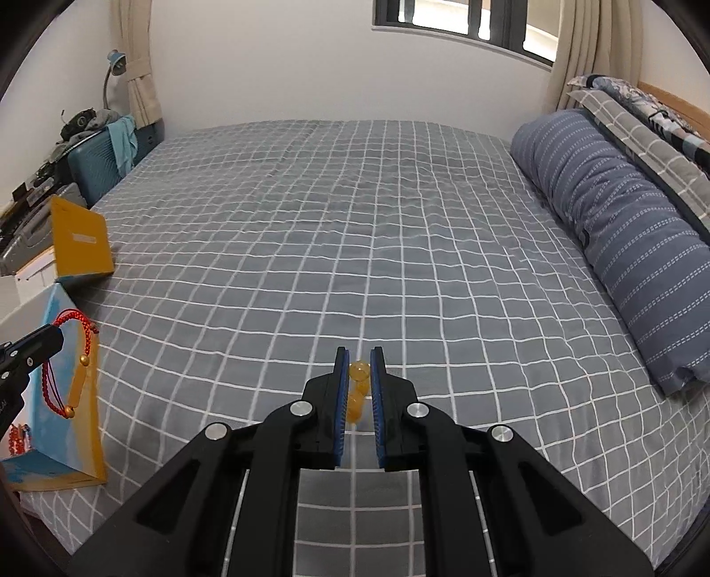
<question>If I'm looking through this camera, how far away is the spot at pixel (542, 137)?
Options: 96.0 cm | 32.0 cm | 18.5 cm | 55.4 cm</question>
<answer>55.4 cm</answer>
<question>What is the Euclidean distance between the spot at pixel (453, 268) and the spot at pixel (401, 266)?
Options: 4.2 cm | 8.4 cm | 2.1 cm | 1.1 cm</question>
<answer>8.4 cm</answer>
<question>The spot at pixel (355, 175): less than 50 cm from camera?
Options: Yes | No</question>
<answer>No</answer>
